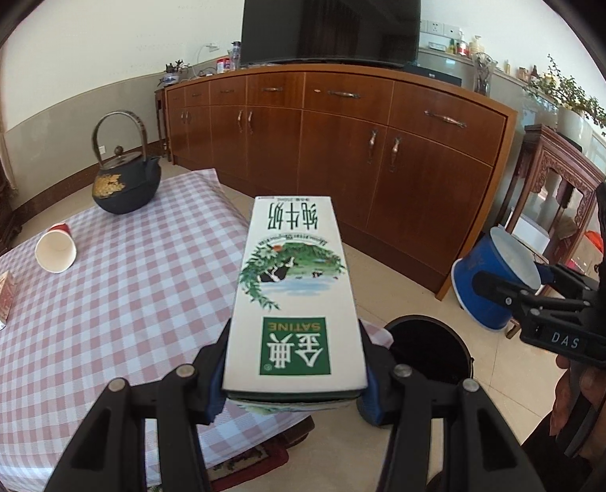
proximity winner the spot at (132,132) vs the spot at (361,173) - The spot at (361,173)
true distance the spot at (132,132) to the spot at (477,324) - 309.7 centimeters
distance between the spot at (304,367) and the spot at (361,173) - 90.0 centimeters
